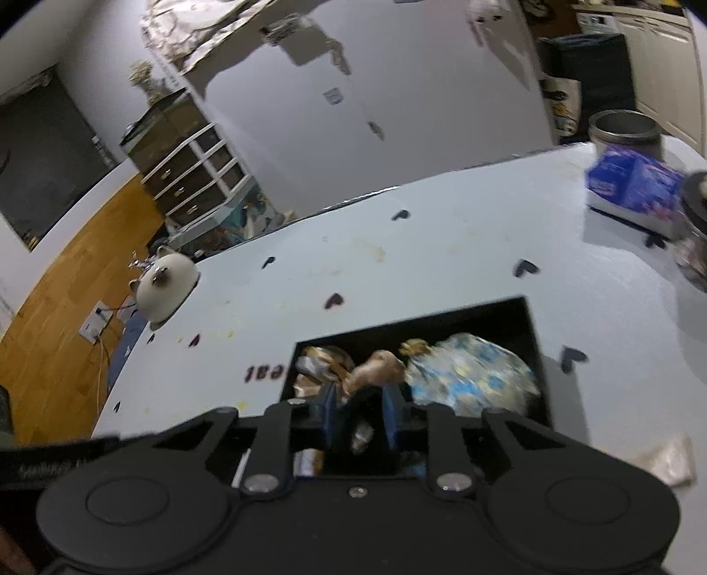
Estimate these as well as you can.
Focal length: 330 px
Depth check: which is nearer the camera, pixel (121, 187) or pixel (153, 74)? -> pixel (153, 74)
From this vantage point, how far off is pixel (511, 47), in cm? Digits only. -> 71.0
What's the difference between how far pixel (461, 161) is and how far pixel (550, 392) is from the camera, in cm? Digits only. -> 83.9
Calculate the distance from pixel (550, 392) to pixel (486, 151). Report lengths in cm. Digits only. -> 104.4
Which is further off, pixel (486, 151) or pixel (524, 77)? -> pixel (486, 151)
